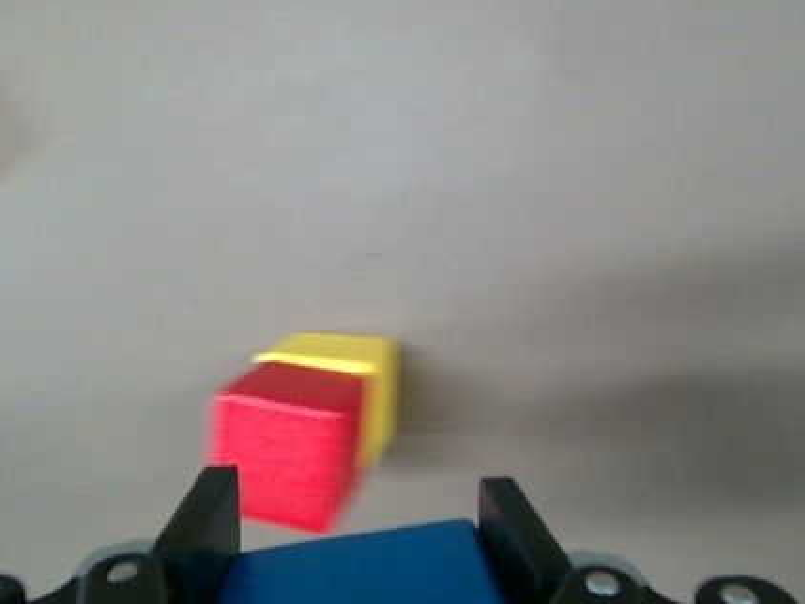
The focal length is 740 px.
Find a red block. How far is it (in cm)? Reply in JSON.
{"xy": [283, 423], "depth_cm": 26.3}
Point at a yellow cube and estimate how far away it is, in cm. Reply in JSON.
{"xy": [371, 357], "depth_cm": 33.1}
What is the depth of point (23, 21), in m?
0.384
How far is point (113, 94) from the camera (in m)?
0.377
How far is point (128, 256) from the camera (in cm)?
38.4
